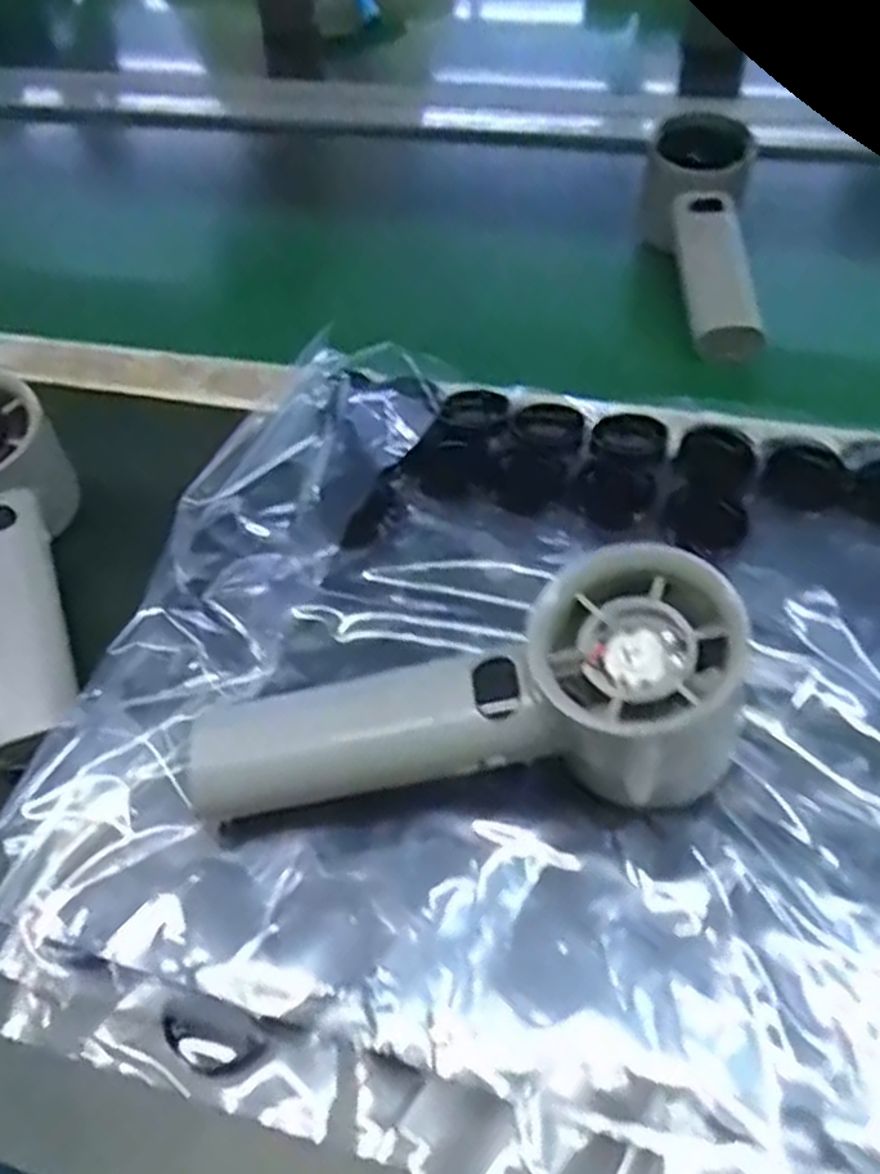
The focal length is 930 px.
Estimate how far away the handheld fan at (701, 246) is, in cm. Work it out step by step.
Edges: (694, 111), (706, 360)
True size ≈ 13.5 cm
Apparent size = √((706 − 694)² + (360 − 111)²) = 249 px
Depth = focal length × true size ÷ apparent size = 930 × 13.5 ÷ 249 = 50.4 cm
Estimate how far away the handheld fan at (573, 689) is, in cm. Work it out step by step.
Edges: (200, 715), (744, 700)
True size ≈ 15.0 cm
Apparent size = √((744 − 200)² + (715 − 700)²) = 544 px
Depth = focal length × true size ÷ apparent size = 930 × 15.0 ÷ 544 = 25.6 cm
